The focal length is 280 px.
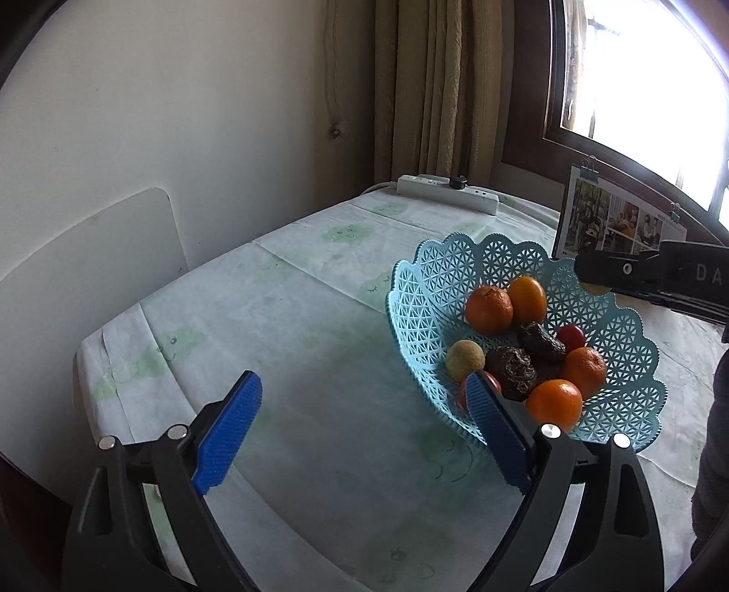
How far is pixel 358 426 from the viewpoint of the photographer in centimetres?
14.9

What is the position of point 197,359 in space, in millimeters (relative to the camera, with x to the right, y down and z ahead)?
(-121, 45, 178)

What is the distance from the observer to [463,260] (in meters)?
0.23

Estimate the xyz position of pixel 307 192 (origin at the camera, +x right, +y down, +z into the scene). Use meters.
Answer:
(-0.147, -0.285, 0.711)

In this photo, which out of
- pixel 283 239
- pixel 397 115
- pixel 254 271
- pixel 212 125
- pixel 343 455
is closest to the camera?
pixel 343 455

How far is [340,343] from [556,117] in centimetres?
97.7

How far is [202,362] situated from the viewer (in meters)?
0.18

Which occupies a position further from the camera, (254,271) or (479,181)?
(479,181)

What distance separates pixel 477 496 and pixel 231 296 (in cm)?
24.5

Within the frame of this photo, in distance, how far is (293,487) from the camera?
0.12 metres

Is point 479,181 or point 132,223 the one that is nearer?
point 132,223

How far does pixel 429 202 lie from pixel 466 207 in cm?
6.7

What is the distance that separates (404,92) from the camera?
0.63 m

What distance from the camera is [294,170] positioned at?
646mm

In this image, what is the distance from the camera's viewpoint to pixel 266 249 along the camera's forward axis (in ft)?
1.00

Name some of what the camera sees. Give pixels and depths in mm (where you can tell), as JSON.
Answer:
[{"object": "clipped photo card", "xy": [611, 223]}, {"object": "white power strip", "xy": [449, 191], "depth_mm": 450}, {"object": "yellow-brown round fruit", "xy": [465, 360], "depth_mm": 161}, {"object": "light-blue lattice basket", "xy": [424, 292], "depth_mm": 200}]

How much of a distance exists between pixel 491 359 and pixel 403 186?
0.40 m

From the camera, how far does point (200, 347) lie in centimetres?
18.7
